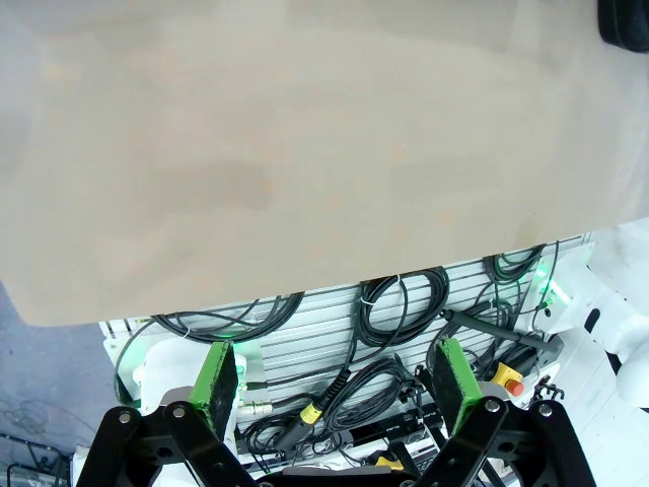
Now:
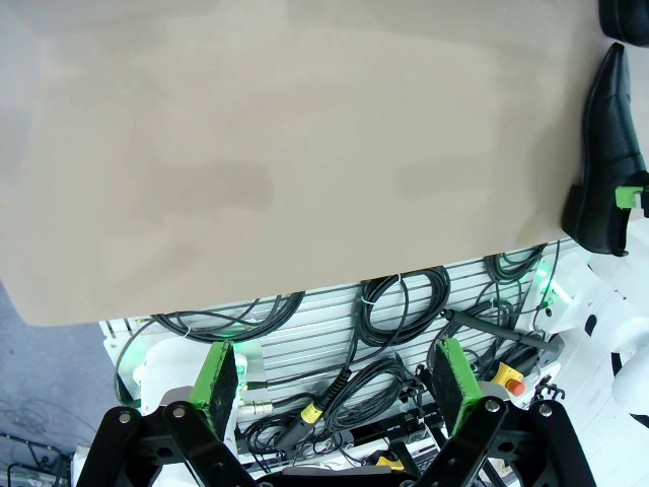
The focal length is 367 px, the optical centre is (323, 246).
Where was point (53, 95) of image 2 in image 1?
[53, 96]
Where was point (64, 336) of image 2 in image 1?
[63, 336]
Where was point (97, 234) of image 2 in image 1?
[98, 235]
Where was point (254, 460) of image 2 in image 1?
[253, 460]
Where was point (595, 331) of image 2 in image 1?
[595, 329]
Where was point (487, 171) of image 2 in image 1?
[486, 172]
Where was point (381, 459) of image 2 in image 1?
[381, 459]
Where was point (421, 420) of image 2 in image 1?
[420, 420]
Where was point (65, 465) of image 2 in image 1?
[65, 465]
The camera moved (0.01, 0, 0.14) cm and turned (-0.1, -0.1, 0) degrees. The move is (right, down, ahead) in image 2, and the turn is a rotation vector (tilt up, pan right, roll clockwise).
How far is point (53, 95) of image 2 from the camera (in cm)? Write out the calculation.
Match in image 1: (53, 96)
Lens distortion: too large to triangulate
Estimated depth ≈ 19.8 cm
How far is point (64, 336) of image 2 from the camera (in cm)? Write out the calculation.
Match in image 1: (63, 336)
Lens distortion: too large to triangulate
Estimated depth ≈ 128.3 cm
